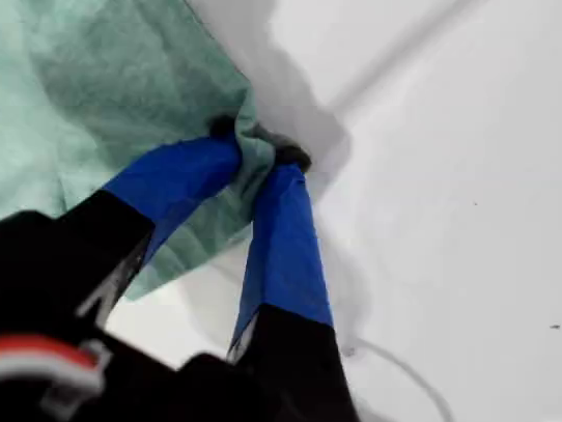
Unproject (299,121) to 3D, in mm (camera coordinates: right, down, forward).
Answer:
(6, -30, 172)

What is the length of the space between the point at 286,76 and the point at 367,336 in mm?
114

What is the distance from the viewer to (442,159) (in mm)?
167

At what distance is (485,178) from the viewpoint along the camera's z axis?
0.547ft

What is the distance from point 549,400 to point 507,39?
0.474ft

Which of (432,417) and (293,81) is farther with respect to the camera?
(432,417)

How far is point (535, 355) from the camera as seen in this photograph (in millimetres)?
198

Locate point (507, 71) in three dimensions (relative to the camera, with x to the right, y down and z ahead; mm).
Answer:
(65, -40, 149)

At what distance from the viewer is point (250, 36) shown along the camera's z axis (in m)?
0.162

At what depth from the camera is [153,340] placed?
0.896 ft

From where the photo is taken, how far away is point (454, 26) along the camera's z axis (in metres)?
0.146

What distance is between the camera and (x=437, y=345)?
20.8 centimetres

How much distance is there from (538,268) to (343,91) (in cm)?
9.0

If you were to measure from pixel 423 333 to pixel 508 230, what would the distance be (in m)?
0.057

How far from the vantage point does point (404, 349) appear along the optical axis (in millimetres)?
213

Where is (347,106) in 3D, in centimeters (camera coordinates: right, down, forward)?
(2.2, -3.4, 16.5)

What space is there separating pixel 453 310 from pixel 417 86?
0.292ft

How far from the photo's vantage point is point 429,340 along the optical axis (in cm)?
20.7

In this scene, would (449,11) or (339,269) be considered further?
(339,269)
